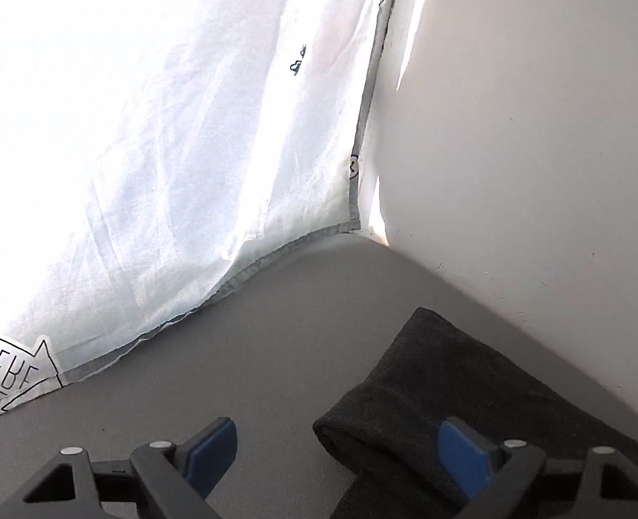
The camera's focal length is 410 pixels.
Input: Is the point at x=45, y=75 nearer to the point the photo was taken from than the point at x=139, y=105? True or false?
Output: True.
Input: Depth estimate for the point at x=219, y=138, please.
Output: 279 millimetres.
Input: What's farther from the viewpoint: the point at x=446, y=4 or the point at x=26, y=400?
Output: The point at x=446, y=4.
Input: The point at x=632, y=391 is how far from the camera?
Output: 278 millimetres.
